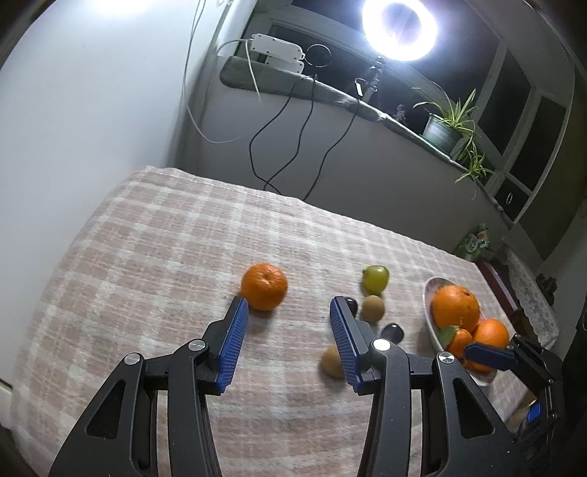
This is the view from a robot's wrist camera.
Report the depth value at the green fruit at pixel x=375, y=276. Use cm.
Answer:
24.3 cm.
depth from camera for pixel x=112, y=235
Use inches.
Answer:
6.8 in.
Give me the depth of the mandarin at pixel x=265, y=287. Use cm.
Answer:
17.1 cm.
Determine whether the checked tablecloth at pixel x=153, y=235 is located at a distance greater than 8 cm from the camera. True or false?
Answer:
True.
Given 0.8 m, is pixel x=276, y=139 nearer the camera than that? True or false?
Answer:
True.
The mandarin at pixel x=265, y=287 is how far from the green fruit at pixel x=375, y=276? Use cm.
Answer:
13.7 cm.
